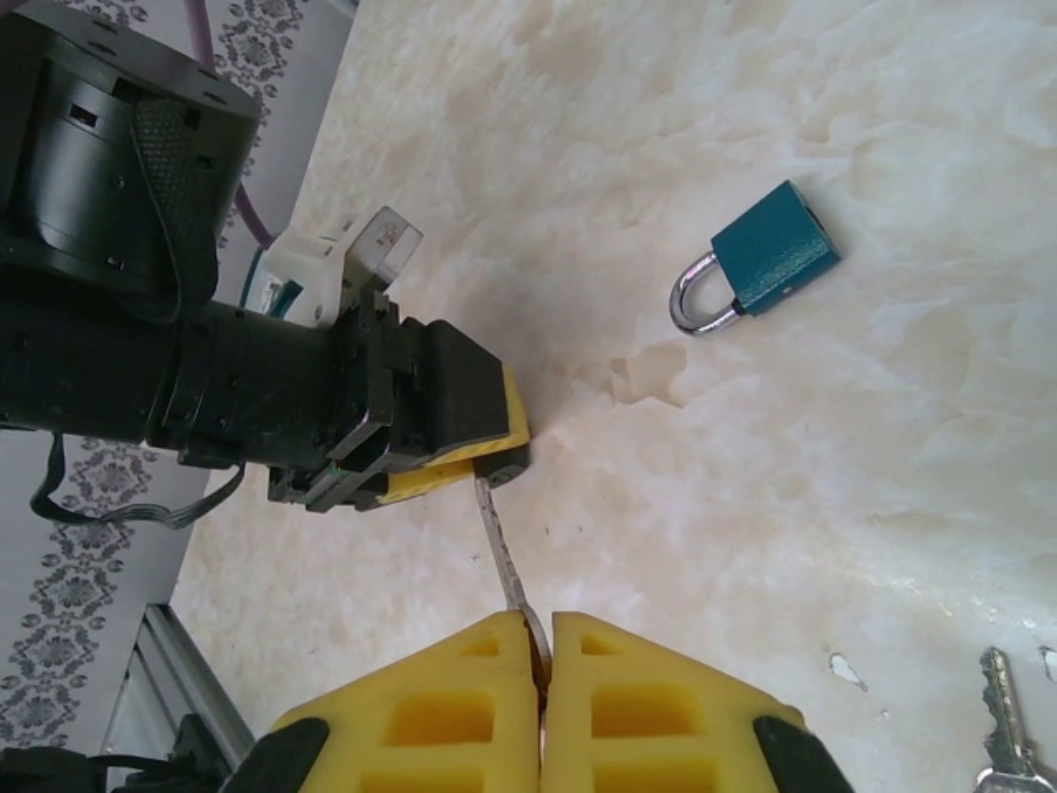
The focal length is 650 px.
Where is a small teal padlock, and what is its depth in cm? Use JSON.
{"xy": [777, 248], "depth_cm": 22.3}
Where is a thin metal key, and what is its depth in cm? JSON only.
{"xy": [1008, 752], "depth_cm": 15.6}
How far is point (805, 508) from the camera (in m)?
0.208
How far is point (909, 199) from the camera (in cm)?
20.9
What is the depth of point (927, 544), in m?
0.180
